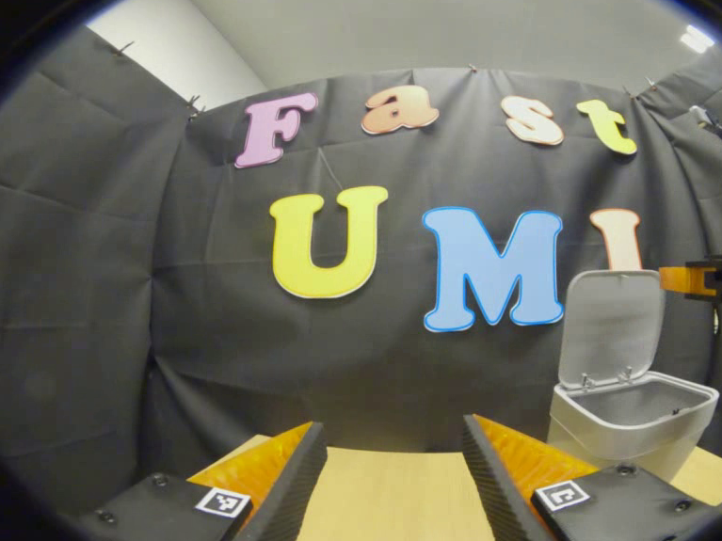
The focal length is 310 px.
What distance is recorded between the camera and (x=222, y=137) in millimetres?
865

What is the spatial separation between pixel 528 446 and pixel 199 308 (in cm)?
87.5

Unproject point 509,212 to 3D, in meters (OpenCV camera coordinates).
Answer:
(0.348, -0.163, 0.639)

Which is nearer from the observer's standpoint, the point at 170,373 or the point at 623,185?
the point at 623,185

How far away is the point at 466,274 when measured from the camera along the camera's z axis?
640 mm

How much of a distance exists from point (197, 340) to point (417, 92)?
105.3 cm

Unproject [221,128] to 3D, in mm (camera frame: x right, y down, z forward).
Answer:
(-499, -577, 876)

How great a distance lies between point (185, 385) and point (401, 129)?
1.063m

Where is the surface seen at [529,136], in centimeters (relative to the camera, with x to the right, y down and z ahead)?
(42.7, -40.7, 62.4)

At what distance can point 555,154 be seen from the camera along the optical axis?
2.008ft

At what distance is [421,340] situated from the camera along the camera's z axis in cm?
65.4

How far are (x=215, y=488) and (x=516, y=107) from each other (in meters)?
0.965

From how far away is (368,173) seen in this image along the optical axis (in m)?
0.748

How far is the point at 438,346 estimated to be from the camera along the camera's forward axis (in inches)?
25.44

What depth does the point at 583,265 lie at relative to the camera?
1.870 ft

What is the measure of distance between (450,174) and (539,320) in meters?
0.454

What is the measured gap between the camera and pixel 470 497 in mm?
391

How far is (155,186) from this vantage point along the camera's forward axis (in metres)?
0.862

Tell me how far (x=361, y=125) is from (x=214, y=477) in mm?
896
